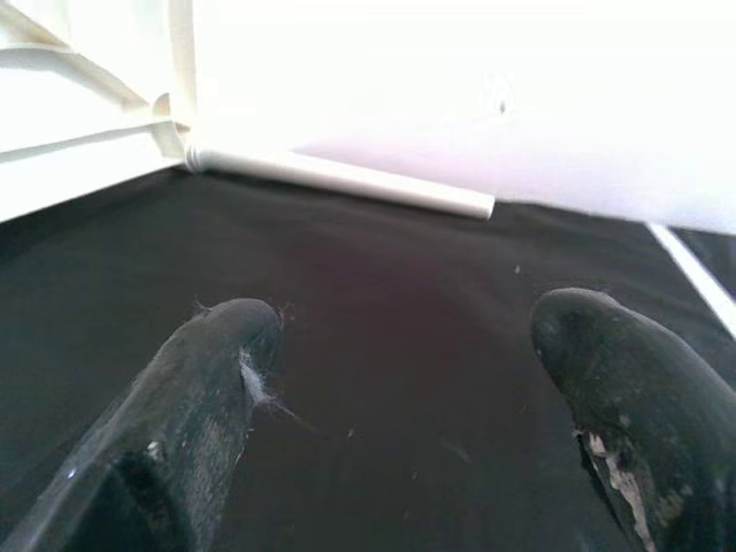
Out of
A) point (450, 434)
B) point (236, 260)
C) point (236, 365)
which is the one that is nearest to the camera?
point (236, 365)

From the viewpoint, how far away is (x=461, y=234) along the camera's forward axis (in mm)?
483

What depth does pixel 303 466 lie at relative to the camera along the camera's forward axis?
221mm

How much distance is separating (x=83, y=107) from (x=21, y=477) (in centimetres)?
30.6

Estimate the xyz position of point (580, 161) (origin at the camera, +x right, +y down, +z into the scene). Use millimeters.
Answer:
(256, -132, 562)

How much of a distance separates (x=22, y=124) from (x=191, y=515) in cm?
39.1

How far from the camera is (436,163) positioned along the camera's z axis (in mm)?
602

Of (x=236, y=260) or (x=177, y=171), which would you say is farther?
(x=177, y=171)

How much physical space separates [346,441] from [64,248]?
28.8 cm

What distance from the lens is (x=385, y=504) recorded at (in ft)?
0.681

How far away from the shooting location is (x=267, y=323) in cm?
9.2

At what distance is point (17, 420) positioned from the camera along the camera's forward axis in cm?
23.0

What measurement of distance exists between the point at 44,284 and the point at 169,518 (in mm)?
339

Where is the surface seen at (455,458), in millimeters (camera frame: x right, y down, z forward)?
(45, 95, 237)

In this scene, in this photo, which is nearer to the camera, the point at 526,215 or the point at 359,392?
the point at 359,392

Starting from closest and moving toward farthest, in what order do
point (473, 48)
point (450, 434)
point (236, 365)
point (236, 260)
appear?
point (236, 365) < point (450, 434) < point (236, 260) < point (473, 48)

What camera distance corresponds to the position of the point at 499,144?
0.576 m

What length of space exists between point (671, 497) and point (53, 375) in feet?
0.969

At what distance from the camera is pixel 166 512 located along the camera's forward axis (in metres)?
0.060

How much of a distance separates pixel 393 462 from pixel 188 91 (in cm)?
45.6

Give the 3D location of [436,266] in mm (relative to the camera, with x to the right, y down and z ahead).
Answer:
(61, -4, 417)

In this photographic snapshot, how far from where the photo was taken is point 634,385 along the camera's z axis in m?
0.069

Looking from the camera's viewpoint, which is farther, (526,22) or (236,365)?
(526,22)
